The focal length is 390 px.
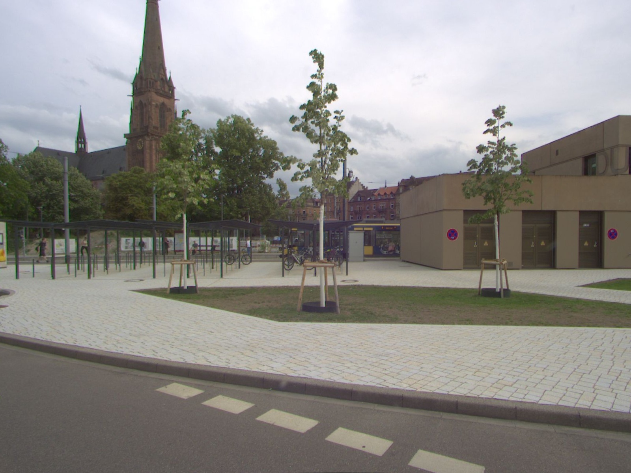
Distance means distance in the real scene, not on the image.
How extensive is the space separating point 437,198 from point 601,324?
12.6m

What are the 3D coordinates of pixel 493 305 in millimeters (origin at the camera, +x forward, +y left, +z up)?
(10189, -4823, -1794)

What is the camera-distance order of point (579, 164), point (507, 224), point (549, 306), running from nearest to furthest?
point (549, 306), point (507, 224), point (579, 164)

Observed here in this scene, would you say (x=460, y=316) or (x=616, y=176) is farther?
(x=616, y=176)

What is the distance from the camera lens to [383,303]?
11160 millimetres

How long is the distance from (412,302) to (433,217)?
10.2 metres

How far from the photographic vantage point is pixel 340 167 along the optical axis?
8.70m

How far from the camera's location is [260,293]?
13831 mm

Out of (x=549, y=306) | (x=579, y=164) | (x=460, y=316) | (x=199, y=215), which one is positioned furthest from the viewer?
(x=199, y=215)

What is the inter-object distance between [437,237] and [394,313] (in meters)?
11.3

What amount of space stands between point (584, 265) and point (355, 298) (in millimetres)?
14143

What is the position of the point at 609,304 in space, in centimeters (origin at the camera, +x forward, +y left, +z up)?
(972, -778, -172)

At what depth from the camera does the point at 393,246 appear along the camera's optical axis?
31.3 metres

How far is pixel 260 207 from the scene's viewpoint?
60786 millimetres

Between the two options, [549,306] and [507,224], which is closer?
[549,306]

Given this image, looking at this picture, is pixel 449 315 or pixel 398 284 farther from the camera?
pixel 398 284

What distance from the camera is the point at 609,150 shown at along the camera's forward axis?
19.4 meters

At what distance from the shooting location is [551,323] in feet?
24.1

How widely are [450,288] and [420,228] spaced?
8.77 metres

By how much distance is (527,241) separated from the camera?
62.0ft

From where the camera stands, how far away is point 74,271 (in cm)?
2096

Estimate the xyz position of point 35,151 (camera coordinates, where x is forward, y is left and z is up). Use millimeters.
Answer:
(71829, 49129, 14383)

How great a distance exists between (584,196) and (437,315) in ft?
49.7
